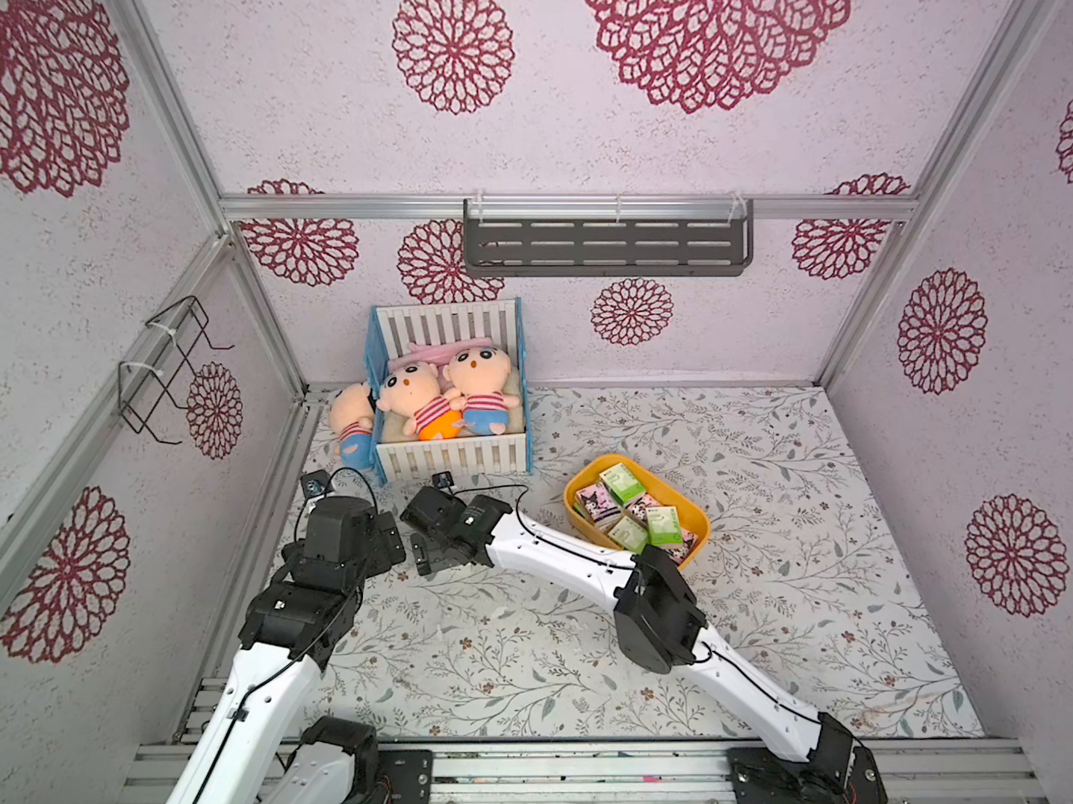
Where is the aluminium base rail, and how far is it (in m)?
(476, 781), 0.770 m
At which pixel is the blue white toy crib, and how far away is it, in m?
(394, 325), 1.113 m
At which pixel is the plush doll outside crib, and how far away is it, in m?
(350, 413), 1.083 m
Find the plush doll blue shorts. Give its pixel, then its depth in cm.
(478, 378), 105.0 cm
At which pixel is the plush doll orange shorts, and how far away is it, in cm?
(434, 411), 104.7 cm
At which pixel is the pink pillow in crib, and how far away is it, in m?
(437, 355), 1.153 m
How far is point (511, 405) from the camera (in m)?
1.058
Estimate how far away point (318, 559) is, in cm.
56.0
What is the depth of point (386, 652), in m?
0.874
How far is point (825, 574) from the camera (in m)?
0.959
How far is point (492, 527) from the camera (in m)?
0.689
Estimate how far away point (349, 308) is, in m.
1.130
